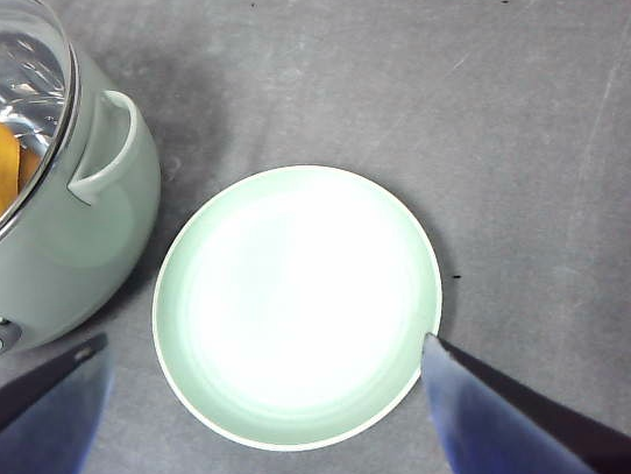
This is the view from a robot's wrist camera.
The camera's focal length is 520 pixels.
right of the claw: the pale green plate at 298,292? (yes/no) yes
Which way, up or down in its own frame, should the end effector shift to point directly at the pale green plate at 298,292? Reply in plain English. For pointing at the pale green plate at 298,292, the required vertical shift in the gripper's own frame is down.
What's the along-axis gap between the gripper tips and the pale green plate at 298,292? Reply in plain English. Ignoring sideways offset, the pale green plate at 298,292 is ahead of the fingertips along the approach axis by 9 in.
